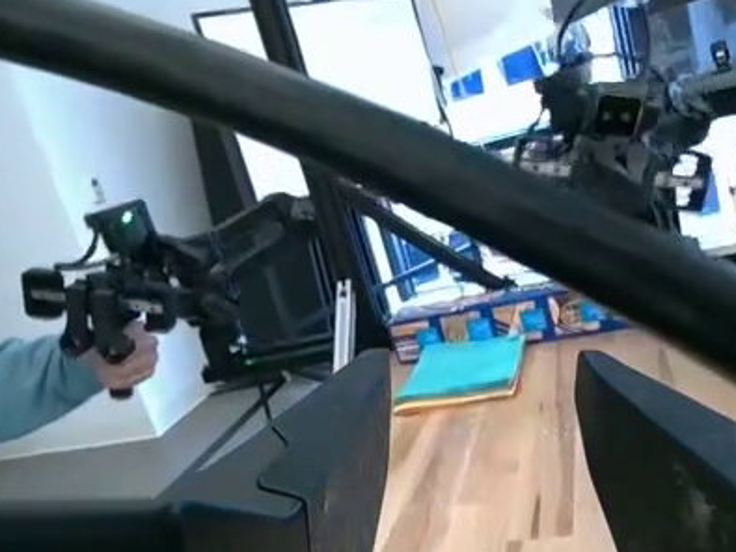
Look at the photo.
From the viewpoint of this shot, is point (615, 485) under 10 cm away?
yep
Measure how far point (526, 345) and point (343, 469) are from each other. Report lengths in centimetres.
64.8 cm or so.
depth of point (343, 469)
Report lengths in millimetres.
Looks like 71 mm.
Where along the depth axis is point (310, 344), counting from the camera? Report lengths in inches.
The depth is 36.1 in.
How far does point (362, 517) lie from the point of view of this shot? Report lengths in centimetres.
That's 8.3 cm.
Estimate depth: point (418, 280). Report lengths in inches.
Roughly 33.1 in.
